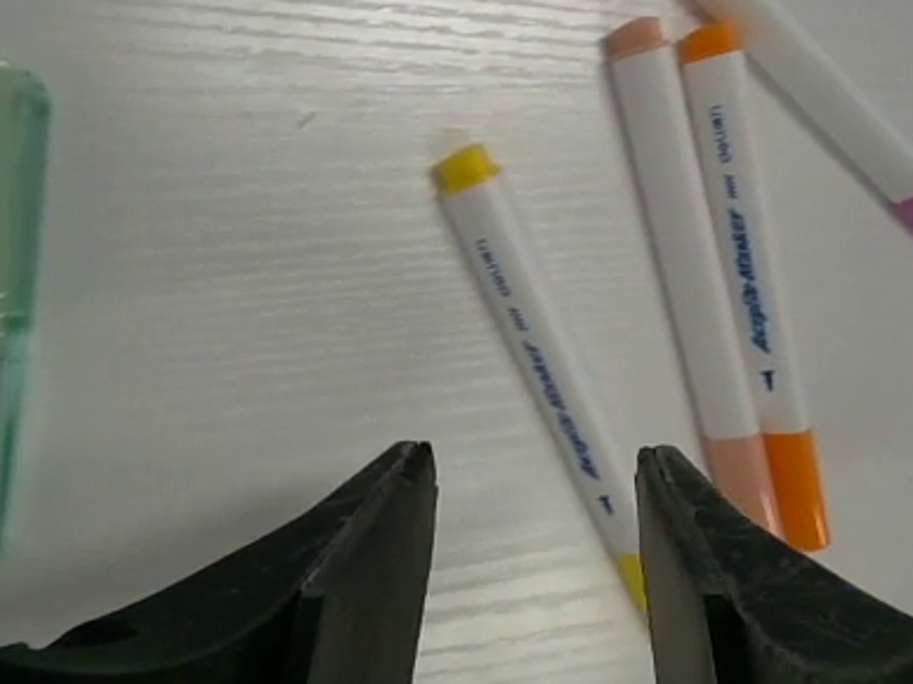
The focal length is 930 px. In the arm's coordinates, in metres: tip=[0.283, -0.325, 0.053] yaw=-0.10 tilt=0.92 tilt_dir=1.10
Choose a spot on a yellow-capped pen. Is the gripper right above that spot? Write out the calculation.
Yellow-capped pen: pixel (539, 373)
Spot straight below the gripper: (452, 432)
Gap right in the image ≈ 0.018 m
Gap up in the image ≈ 0.012 m
Image right, in the arm's axes = (cos(yaw), sin(yaw)) = (cos(-0.10), sin(-0.10)) = (0.995, -0.100)
Image up, in the arm's axes = (-sin(yaw), cos(yaw)) = (0.100, 0.995)
Move = gap right × image right + gap up × image up = 0.018 × (0.995, -0.100) + 0.012 × (0.100, 0.995) = (0.019, 0.010) m
Target = tip + move = (0.283, -0.325) + (0.019, 0.010) = (0.302, -0.315) m
Length of the move = √(0.019² + 0.010²) = 0.021 m
Lined up (within 0.02 m)? 0.021 ≥ 0.02, so no
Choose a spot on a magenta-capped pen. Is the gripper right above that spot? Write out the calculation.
Magenta-capped pen: pixel (810, 81)
Spot straight below the gripper: (452, 432)
Gap right in the image ≈ 0.083 m
Gap up in the image ≈ 0.076 m
Image right, in the arm's axes = (cos(yaw), sin(yaw)) = (cos(-0.10), sin(-0.10)) = (0.995, -0.100)
Image up, in the arm's axes = (-sin(yaw), cos(yaw)) = (0.100, 0.995)
Move = gap right × image right + gap up × image up = 0.083 × (0.995, -0.100) + 0.076 × (0.100, 0.995) = (0.090, 0.067) m
Target = tip + move = (0.283, -0.325) + (0.090, 0.067) = (0.373, -0.258) m
Length of the move = √(0.090² + 0.067²) = 0.112 m
Lined up (within 0.02 m)? 0.112 ≥ 0.02, so no
